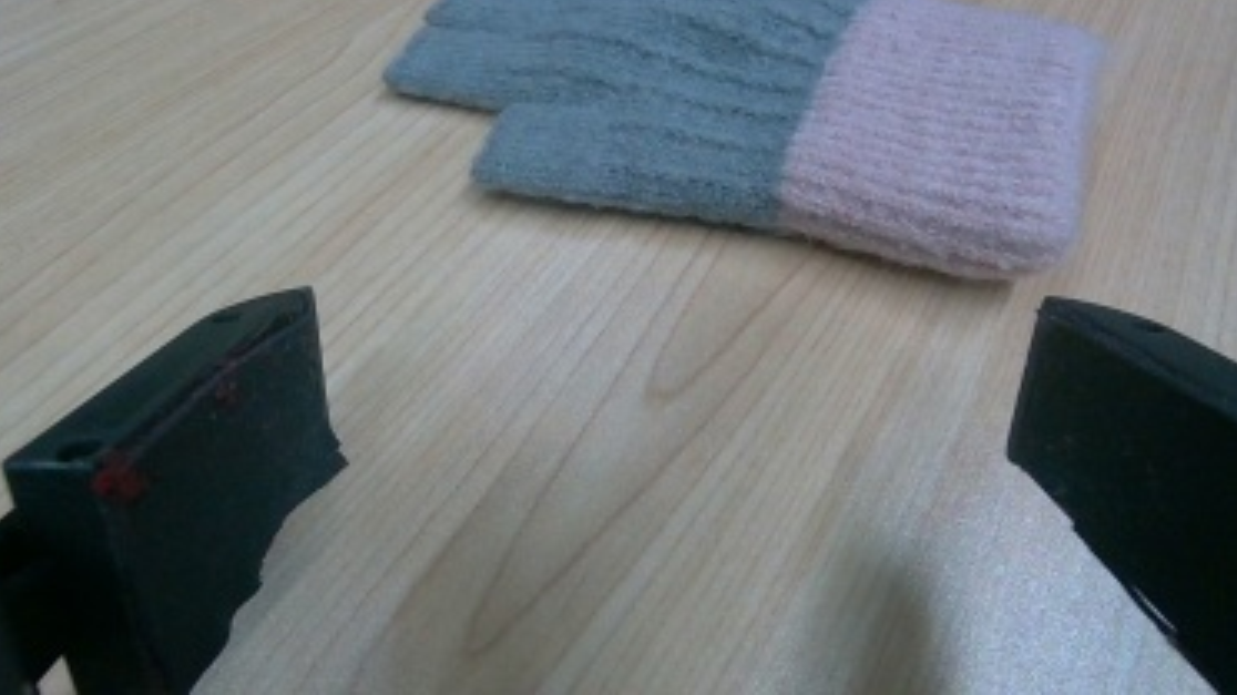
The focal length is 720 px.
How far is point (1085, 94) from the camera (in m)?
0.141
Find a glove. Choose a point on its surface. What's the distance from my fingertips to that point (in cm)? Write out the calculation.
Where the fingertips would meet: at (663, 344), depth ≈ 11.4 cm
Glove: at (726, 88), depth ≈ 16.1 cm
Ahead = object depth - fingertip depth = 16.1 - 11.4 = 4.7 cm
Right of the fingertips ≈ 1.8 cm
Down from the fingertips ≈ -5.4 cm
Distance = √(ahead² + right² + down²) = √(4.7² + 1.8² + (-5.4)²) = 7.4 cm
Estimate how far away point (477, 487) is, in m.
0.119
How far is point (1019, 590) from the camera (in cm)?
10.7
